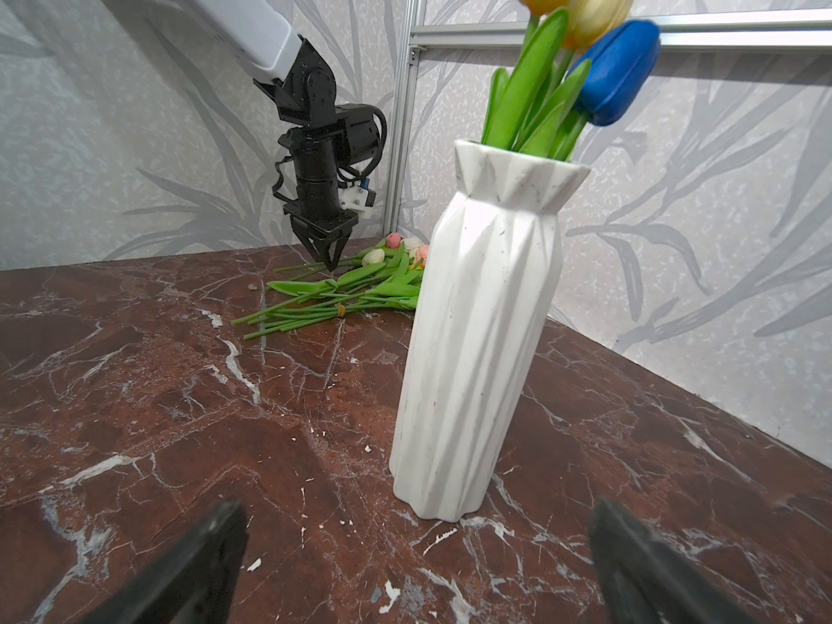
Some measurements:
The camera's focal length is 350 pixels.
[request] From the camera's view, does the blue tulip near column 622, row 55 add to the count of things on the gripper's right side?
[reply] yes
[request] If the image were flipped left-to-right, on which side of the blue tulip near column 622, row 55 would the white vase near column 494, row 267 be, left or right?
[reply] right
